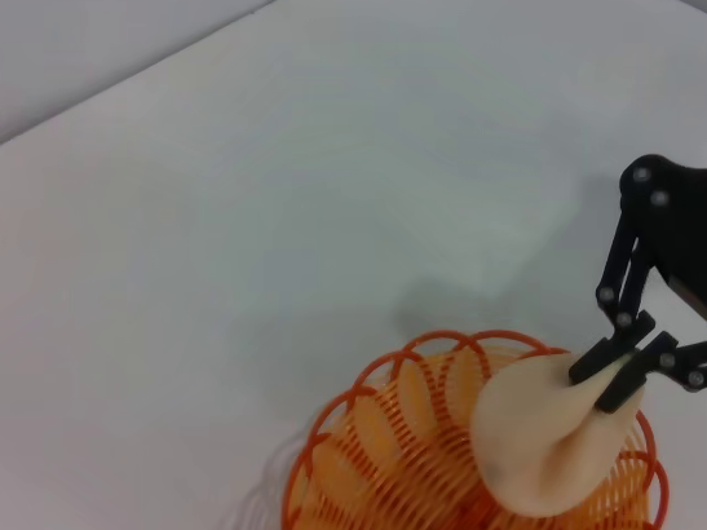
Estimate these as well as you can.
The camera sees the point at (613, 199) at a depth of 20.8 in.
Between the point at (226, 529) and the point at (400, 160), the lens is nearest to the point at (226, 529).
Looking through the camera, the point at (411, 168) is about 19.8 in away.
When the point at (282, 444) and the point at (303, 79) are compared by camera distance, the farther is the point at (303, 79).
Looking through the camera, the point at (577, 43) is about 26.3 in away.
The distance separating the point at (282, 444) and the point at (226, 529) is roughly 1.8 in.
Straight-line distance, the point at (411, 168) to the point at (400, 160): 0.4 in.
